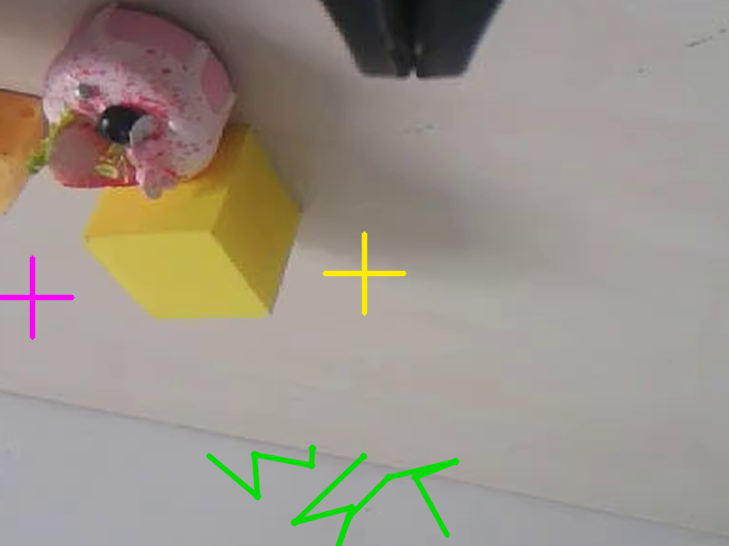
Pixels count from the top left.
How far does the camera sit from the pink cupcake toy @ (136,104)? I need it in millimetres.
about 330 mm

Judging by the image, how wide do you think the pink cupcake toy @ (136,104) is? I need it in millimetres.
about 66 mm

